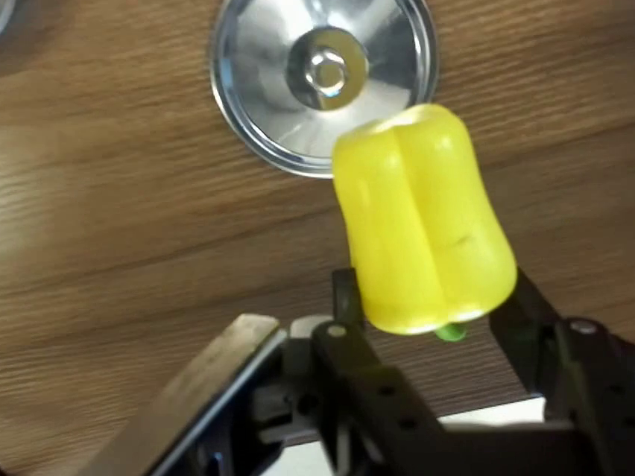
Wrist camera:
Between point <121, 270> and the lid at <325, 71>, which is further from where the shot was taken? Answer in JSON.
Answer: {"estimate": "point <121, 270>"}
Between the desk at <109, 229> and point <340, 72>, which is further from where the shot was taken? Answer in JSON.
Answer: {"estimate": "desk at <109, 229>"}
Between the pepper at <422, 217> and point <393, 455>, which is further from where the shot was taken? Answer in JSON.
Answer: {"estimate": "pepper at <422, 217>"}
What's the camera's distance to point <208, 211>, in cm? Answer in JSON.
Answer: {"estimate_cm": 27.7}
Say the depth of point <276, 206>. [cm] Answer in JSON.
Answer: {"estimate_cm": 27.5}
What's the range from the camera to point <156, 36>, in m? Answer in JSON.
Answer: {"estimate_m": 0.239}
